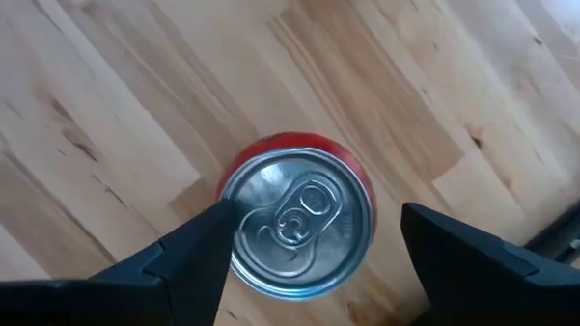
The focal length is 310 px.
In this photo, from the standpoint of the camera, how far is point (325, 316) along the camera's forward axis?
0.793 ft

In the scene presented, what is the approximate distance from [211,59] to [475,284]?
210 millimetres

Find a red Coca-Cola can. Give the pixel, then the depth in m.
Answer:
[294, 218], 0.111 m

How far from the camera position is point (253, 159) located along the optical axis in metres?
0.111

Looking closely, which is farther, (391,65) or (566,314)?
(391,65)

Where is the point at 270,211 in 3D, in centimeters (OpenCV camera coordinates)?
(-0.7, 1.7, 11.1)

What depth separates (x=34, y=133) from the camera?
22.4 cm

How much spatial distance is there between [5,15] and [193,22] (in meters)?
0.127

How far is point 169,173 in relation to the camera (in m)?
0.230

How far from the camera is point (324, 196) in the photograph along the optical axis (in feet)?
0.361

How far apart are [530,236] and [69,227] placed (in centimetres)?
35.2

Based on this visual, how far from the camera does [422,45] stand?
231mm

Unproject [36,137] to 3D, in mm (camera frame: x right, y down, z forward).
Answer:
(-180, -18, 224)

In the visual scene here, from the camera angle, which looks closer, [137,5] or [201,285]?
[201,285]

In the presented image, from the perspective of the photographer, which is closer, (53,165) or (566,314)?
(566,314)

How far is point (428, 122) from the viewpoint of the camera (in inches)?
9.25

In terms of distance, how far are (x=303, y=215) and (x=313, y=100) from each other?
0.136m

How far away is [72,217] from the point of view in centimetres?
22.9
